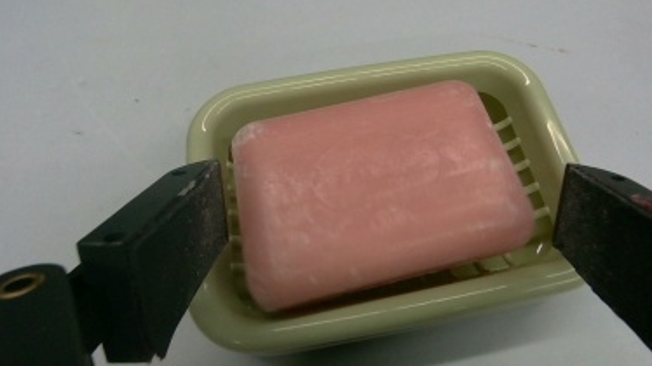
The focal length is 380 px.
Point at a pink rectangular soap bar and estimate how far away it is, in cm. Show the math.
Pixel: (379, 187)
Endpoints: (240, 222), (509, 159)
Apparent span = √((509 - 240)² + (222 - 159)²) = 276 px
True span ≈ 7.5 cm
Distance from the camera = focal length · true span / apparent span = 380 · 7.5 / 276 = 10.3 cm
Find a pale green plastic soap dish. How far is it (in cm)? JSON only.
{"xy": [541, 112], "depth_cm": 12.5}
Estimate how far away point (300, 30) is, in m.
0.182
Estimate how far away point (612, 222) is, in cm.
7.4
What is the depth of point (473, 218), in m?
0.098
